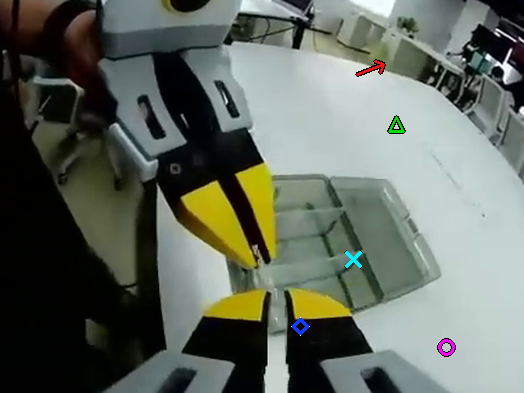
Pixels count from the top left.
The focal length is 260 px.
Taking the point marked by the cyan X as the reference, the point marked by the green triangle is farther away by 12.5 in.
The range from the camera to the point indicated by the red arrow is 138.8 in.
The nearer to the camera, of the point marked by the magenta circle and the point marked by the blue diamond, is the point marked by the blue diamond.
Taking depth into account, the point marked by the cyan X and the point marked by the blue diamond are 7.1 in apart.
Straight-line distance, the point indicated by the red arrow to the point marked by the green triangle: 155.8 in.
